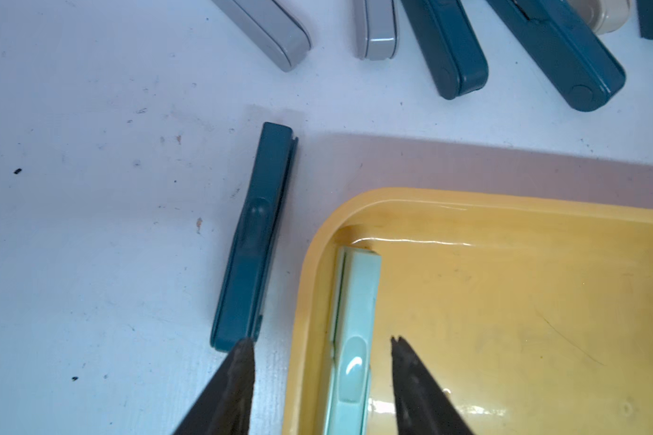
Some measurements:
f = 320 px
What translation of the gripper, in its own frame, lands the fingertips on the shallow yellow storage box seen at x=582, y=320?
right: 19.2 centimetres / down: 10.2 centimetres / forward: 9.9 centimetres
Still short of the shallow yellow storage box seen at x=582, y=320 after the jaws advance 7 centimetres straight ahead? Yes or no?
yes
